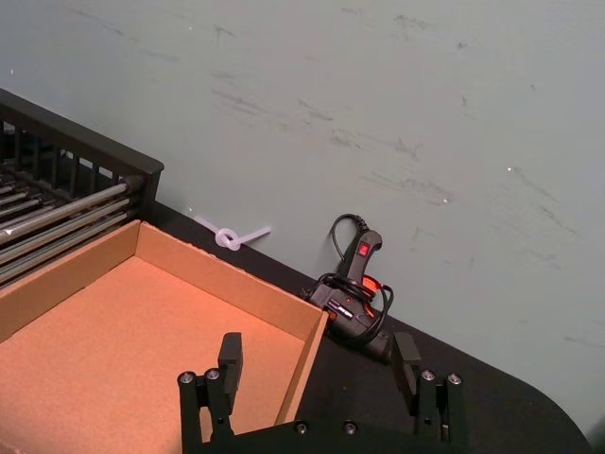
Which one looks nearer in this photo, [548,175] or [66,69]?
[548,175]

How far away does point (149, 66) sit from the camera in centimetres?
41.6

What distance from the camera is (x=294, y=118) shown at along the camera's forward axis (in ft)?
1.27

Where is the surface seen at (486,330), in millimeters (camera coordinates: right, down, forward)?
(201, 109, 410)

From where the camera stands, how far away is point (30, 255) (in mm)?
252

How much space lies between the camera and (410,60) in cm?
33.7

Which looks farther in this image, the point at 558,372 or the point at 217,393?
the point at 558,372

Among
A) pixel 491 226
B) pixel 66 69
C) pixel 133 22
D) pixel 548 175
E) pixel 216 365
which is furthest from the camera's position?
pixel 66 69

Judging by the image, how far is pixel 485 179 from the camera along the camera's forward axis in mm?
354

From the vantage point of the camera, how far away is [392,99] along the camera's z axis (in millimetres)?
353

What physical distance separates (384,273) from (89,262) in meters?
0.29

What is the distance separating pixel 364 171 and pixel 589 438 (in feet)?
1.31

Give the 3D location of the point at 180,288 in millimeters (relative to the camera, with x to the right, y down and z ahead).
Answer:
(-118, 53, 353)

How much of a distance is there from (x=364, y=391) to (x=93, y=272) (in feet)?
0.83

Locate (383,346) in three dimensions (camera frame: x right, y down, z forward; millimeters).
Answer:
(75, 109, 356)

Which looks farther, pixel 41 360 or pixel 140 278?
pixel 140 278

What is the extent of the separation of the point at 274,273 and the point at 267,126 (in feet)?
0.54

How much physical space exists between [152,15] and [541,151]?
1.354 feet

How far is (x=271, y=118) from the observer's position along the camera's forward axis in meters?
0.39

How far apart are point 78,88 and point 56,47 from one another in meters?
0.05

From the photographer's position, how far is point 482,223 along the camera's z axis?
0.37 m

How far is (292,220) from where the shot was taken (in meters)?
0.43

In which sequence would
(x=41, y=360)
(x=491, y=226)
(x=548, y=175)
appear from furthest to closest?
(x=491, y=226)
(x=548, y=175)
(x=41, y=360)
